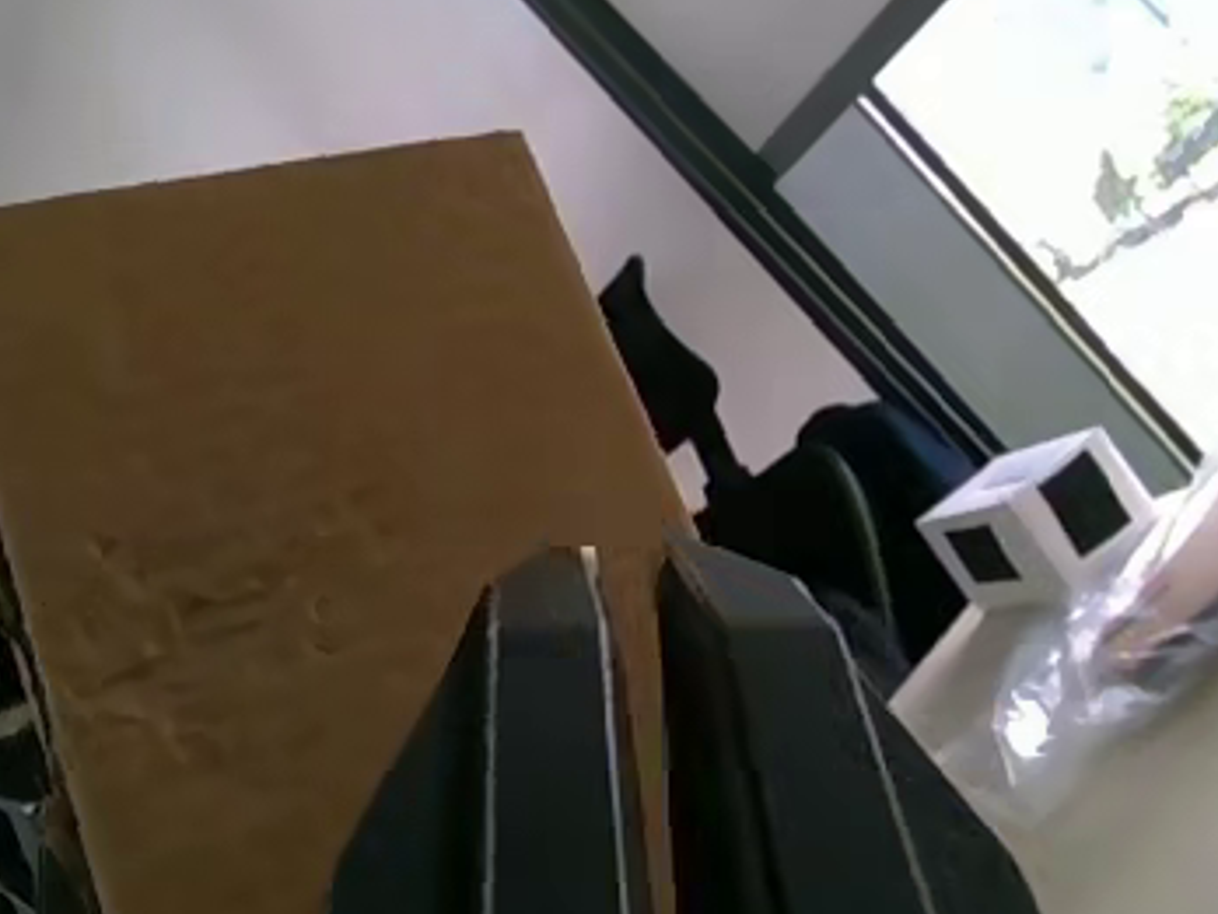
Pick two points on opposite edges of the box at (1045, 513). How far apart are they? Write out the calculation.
True size ≈ 11.6 cm
Opposite edges: (958, 584), (1119, 455)
Apparent size = √((1119 − 958)² + (584 − 455)²) = 206 px
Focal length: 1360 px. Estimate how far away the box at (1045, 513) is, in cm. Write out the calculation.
Distance = focal length × true size ÷ apparent size = 1360 × 11.6 ÷ 206 = 76.6 cm
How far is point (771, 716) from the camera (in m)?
0.072
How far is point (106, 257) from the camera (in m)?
0.128
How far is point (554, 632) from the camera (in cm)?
7.9
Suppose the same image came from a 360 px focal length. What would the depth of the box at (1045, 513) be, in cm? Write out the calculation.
Distance = focal length × true size ÷ apparent size = 360 × 11.6 ÷ 206 = 20.3 cm
